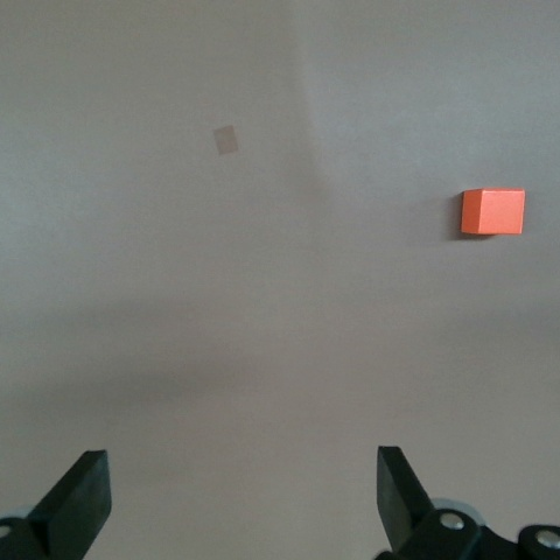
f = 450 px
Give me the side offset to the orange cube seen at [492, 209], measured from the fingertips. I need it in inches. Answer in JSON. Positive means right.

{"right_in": 9.8}

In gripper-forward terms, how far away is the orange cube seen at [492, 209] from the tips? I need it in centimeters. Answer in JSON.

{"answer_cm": 34.1}

